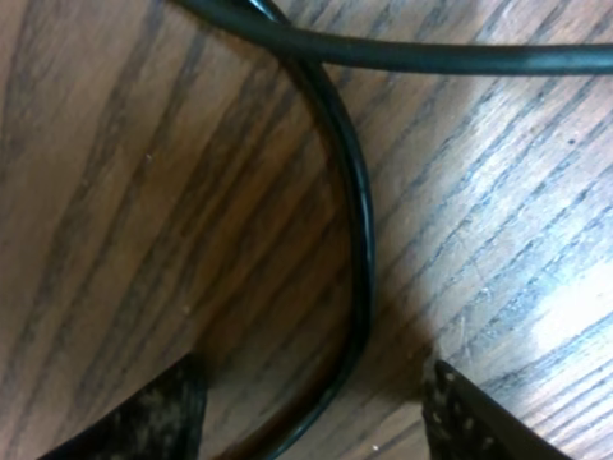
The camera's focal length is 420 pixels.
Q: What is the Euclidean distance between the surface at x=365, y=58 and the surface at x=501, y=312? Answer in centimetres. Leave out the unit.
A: 6
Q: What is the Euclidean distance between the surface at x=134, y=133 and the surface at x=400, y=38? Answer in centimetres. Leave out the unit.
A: 5
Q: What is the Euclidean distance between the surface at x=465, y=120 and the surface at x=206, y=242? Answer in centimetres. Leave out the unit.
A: 6
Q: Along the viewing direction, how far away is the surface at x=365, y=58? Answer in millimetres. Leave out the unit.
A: 70
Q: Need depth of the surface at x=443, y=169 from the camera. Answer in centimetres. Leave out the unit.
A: 8
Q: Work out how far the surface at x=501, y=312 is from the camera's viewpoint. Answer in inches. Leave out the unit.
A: 3
